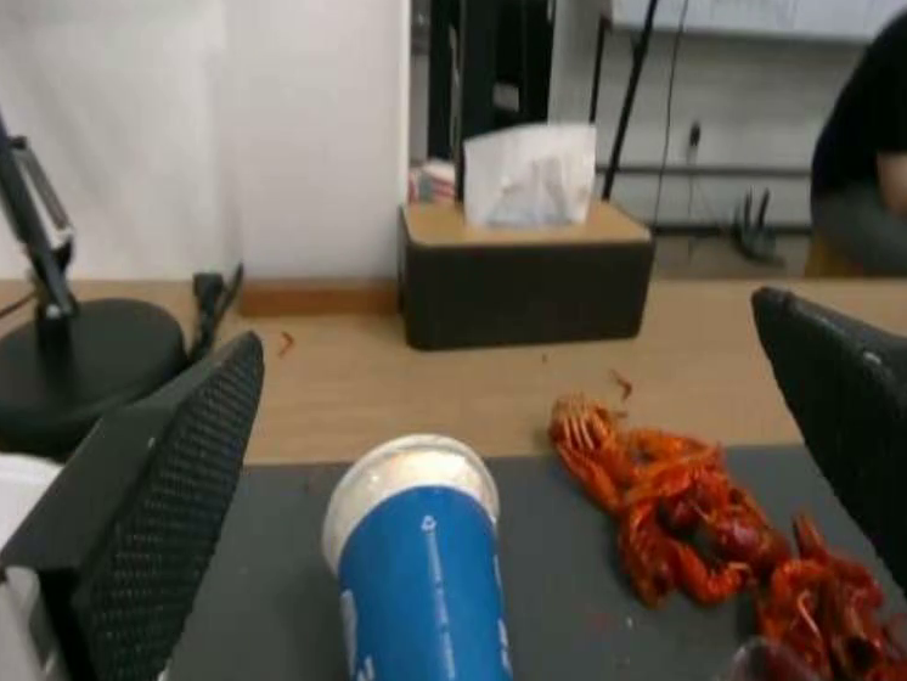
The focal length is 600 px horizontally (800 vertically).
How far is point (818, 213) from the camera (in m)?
1.806
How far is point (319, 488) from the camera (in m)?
0.393
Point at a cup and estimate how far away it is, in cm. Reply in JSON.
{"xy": [426, 577], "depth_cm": 24.6}
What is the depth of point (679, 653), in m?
0.308
